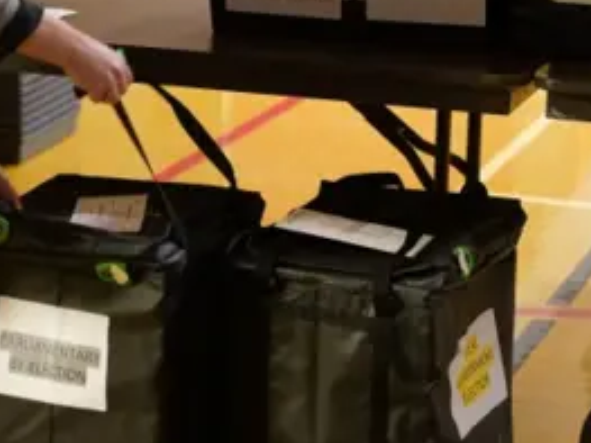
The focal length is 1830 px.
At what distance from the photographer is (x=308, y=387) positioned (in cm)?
238

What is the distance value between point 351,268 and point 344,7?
1.44ft

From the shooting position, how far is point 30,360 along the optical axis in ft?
8.00

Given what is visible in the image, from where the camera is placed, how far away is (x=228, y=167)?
268 cm

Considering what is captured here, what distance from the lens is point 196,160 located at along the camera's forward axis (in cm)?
461

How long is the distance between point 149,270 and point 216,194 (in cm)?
27

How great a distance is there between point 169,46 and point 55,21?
301 mm

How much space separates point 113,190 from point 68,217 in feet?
0.47

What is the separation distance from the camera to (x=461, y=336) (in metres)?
2.38

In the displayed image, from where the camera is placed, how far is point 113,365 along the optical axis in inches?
94.1

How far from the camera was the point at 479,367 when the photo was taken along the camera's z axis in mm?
2435

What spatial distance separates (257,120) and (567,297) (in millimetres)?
1552

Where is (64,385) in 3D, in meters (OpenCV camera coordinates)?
(-0.30, 0.22, 2.42)

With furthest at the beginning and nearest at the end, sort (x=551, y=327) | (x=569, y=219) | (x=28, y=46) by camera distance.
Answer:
(x=569, y=219) → (x=551, y=327) → (x=28, y=46)

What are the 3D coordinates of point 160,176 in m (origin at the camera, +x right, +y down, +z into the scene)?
(-0.33, -0.11, 4.48)

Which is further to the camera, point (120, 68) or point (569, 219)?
point (569, 219)

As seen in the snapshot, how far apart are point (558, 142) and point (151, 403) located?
8.71 feet

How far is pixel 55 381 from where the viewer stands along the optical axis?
2425 mm

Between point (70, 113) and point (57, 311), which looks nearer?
point (57, 311)

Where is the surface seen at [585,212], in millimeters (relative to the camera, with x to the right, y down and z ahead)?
(675, -21, 4242)

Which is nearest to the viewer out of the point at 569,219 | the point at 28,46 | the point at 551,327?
the point at 28,46

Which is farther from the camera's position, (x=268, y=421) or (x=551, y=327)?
(x=551, y=327)

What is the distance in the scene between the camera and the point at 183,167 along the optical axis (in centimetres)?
455
